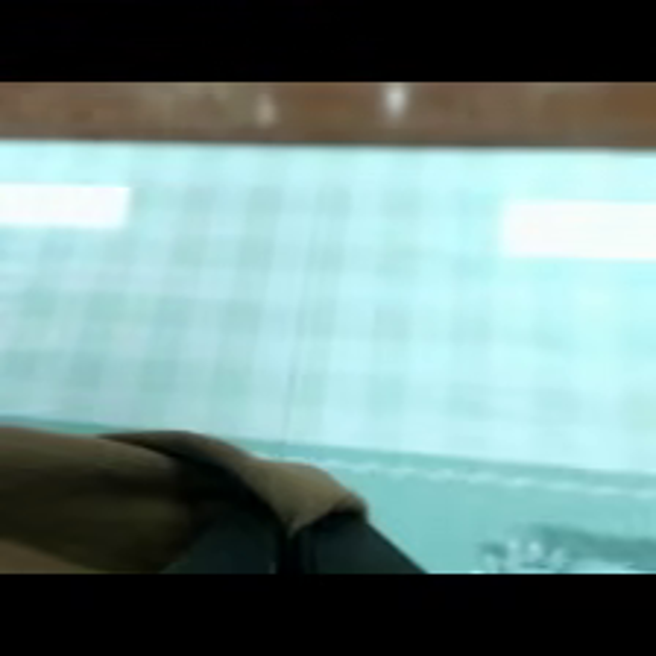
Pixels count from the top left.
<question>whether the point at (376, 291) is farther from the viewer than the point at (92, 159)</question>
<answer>Nope.</answer>
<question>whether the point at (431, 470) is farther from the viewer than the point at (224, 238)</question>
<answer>Nope.</answer>
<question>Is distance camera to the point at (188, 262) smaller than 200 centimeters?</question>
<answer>Yep.</answer>
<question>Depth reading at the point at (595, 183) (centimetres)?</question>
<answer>About 72.1 centimeters.</answer>
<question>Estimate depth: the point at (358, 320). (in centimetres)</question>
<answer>About 69.2 centimeters.</answer>
